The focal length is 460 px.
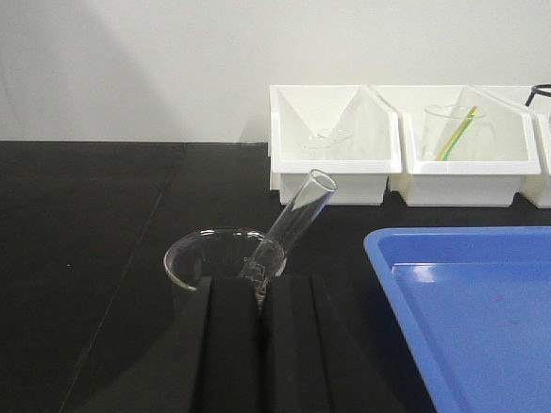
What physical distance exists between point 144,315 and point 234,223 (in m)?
0.179

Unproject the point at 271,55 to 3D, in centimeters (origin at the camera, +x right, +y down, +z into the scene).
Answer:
(-0.7, -25.0, 75.9)

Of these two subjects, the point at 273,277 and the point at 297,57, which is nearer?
the point at 273,277

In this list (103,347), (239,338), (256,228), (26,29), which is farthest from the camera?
(26,29)

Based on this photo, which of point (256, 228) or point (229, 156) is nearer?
point (256, 228)

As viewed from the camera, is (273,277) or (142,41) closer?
(273,277)

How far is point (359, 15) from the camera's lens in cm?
73.7

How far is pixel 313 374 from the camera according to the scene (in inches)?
3.13

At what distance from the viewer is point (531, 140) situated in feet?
1.821

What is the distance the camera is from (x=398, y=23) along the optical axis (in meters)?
0.744

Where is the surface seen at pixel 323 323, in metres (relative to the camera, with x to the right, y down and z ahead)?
(0.009, 0.023, 0.093)

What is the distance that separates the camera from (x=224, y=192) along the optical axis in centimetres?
62.2

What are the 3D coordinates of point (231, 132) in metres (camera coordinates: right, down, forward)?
(-0.078, -0.131, 0.814)

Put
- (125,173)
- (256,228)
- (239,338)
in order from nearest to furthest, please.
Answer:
(239,338) < (256,228) < (125,173)

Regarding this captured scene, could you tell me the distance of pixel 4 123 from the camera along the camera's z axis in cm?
79.9

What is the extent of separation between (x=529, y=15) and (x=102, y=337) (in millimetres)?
773

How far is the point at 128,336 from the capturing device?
37.0 centimetres

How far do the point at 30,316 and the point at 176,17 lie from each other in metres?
0.525

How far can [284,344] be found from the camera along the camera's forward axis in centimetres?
8.6

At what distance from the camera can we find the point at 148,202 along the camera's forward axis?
59.4 centimetres

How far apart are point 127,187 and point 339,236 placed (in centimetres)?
30.4

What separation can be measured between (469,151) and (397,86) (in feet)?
0.526

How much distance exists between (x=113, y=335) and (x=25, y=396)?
0.073m
